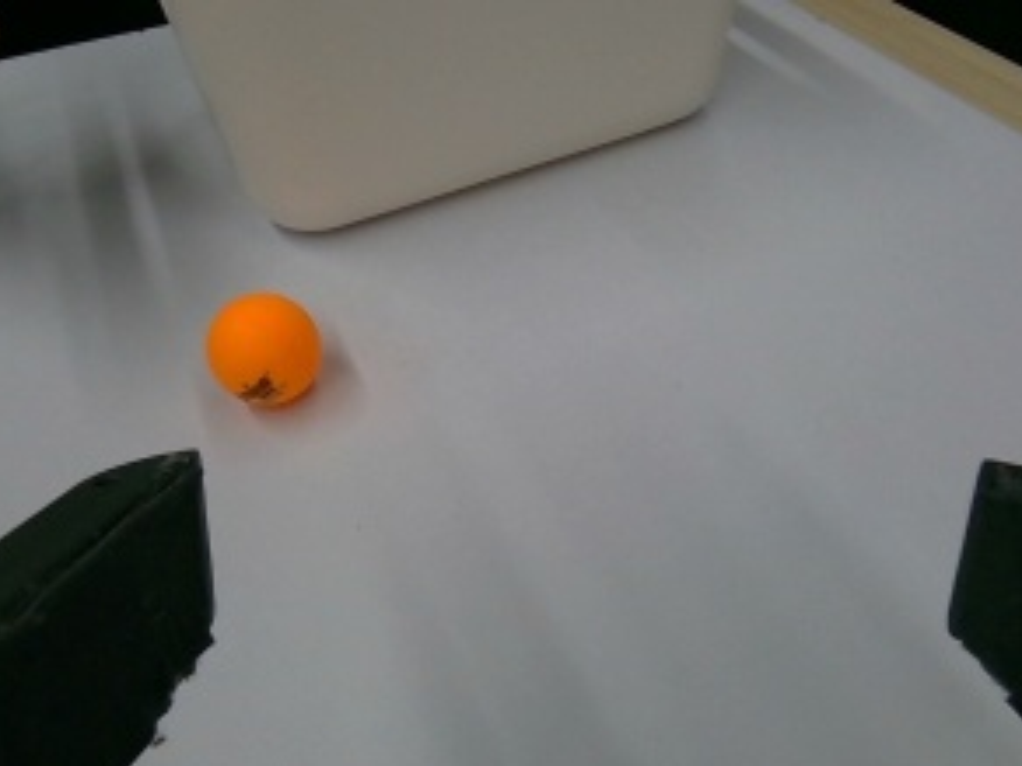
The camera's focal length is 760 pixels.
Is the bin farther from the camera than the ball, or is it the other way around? The bin.
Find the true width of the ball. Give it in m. Approximately 0.039 m.
